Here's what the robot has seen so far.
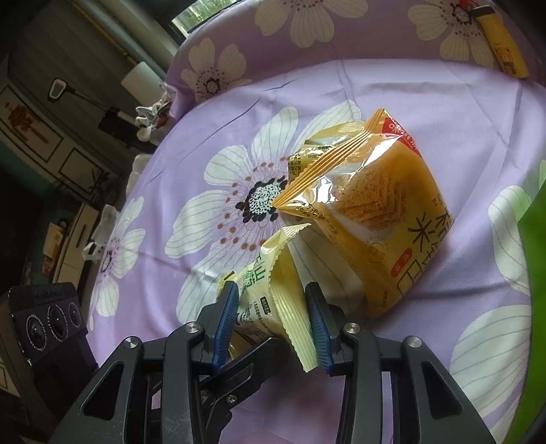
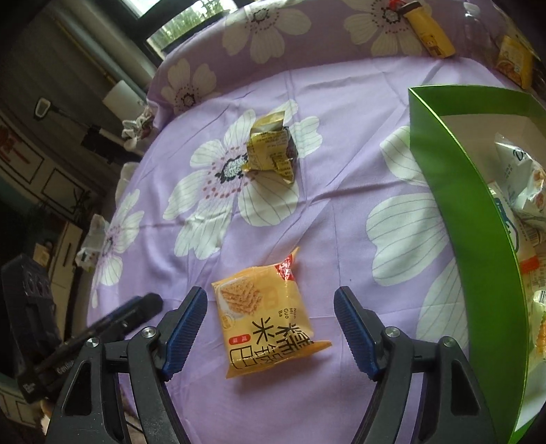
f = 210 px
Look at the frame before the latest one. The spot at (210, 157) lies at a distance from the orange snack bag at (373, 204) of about 0.248 m.
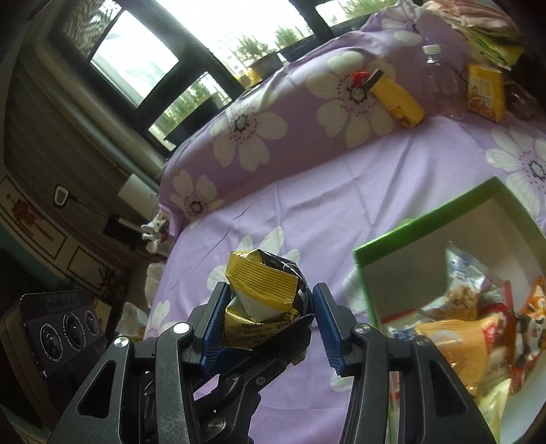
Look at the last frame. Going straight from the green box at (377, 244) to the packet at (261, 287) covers 0.153 m.
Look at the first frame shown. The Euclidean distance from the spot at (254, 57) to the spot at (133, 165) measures 0.465 m.
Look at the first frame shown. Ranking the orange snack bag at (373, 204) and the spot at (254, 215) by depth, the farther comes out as the spot at (254, 215).
